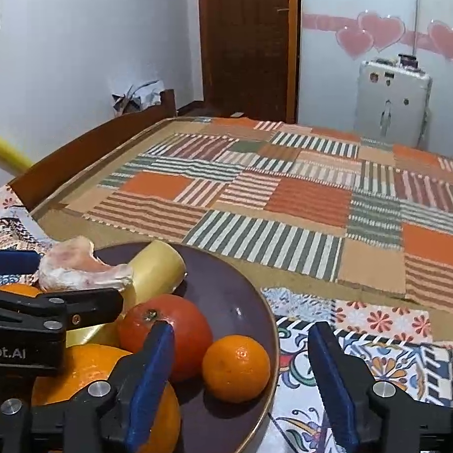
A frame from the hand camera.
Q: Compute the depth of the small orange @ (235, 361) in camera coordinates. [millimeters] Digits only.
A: 137
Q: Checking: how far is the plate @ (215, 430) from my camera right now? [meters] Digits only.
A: 0.134
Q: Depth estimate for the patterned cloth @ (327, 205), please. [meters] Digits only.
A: 0.671
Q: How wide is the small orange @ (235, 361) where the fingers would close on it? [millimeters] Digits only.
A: 32
